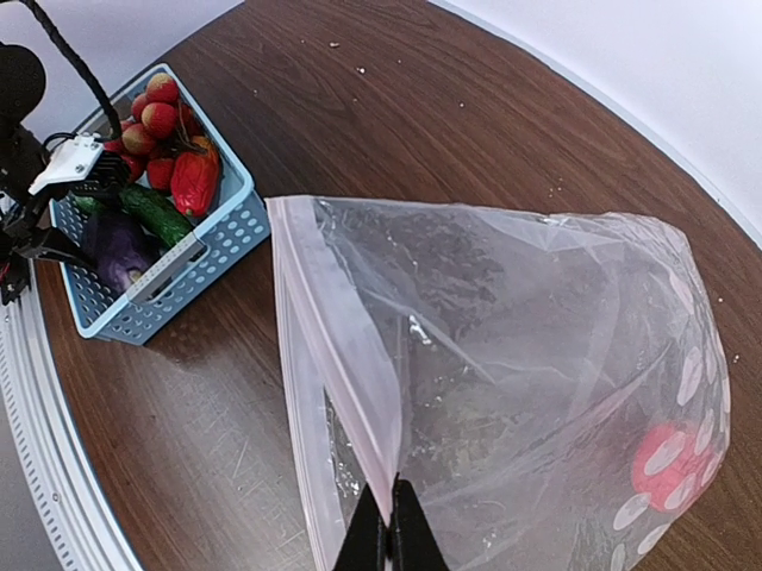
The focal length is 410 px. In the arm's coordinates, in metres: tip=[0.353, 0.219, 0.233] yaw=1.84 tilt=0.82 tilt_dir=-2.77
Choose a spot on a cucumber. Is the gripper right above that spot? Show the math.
Cucumber: pixel (144, 202)
Spot straight below the gripper: (426, 462)
Offset right in the image ≈ -0.278 m
Offset up in the image ≈ 0.242 m
Image right, in the arm's axes = (cos(yaw), sin(yaw)) = (cos(1.84), sin(1.84)) = (-0.266, 0.964)
Image up, in the arm's axes = (-sin(yaw), cos(yaw)) = (-0.964, -0.266)
Move = offset right · image right + offset up · image up = -0.278 · (-0.266, 0.964) + 0.242 · (-0.964, -0.266) = (-0.159, -0.332) m
Target = tip + move = (0.353, 0.219) + (-0.159, -0.332) = (0.194, -0.113) m
Distance to move = √((-0.159)² + (-0.332)²) = 0.368 m
Lined up (within 0.02 m)? 0.368 ≥ 0.02, so no
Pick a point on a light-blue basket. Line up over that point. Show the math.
Light-blue basket: pixel (131, 318)
Spot straight below the gripper: (426, 462)
Offset right in the image ≈ -0.253 m
Offset up in the image ≈ 0.112 m
Image right, in the arm's axes = (cos(yaw), sin(yaw)) = (cos(1.84), sin(1.84)) = (-0.266, 0.964)
Image up, in the arm's axes = (-sin(yaw), cos(yaw)) = (-0.964, -0.266)
Move = offset right · image right + offset up · image up = -0.253 · (-0.266, 0.964) + 0.112 · (-0.964, -0.266) = (-0.041, -0.274) m
Target = tip + move = (0.353, 0.219) + (-0.041, -0.274) = (0.312, -0.055) m
Distance to move = √((-0.041)² + (-0.274)²) = 0.277 m
Lined up to begin with (within 0.02 m)? 0.277 ≥ 0.02, so no
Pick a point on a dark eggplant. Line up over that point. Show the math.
Dark eggplant: pixel (123, 252)
Spot straight below the gripper: (426, 462)
Offset right in the image ≈ -0.277 m
Offset up in the image ≈ 0.177 m
Image right, in the arm's axes = (cos(yaw), sin(yaw)) = (cos(1.84), sin(1.84)) = (-0.266, 0.964)
Image up, in the arm's axes = (-sin(yaw), cos(yaw)) = (-0.964, -0.266)
Move = offset right · image right + offset up · image up = -0.277 · (-0.266, 0.964) + 0.177 · (-0.964, -0.266) = (-0.097, -0.314) m
Target = tip + move = (0.353, 0.219) + (-0.097, -0.314) = (0.256, -0.095) m
Distance to move = √((-0.097)² + (-0.314)²) = 0.329 m
Lined up to begin with (within 0.02 m)? 0.329 ≥ 0.02, so no
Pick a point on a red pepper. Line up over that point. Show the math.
Red pepper: pixel (197, 169)
Spot straight below the gripper: (426, 462)
Offset right in the image ≈ -0.215 m
Offset up in the image ≈ 0.271 m
Image right, in the arm's axes = (cos(yaw), sin(yaw)) = (cos(1.84), sin(1.84)) = (-0.266, 0.964)
Image up, in the arm's axes = (-sin(yaw), cos(yaw)) = (-0.964, -0.266)
Move = offset right · image right + offset up · image up = -0.215 · (-0.266, 0.964) + 0.271 · (-0.964, -0.266) = (-0.204, -0.279) m
Target = tip + move = (0.353, 0.219) + (-0.204, -0.279) = (0.149, -0.060) m
Distance to move = √((-0.204)² + (-0.279)²) = 0.346 m
Lined up to begin with (within 0.02 m)? 0.346 ≥ 0.02, so no
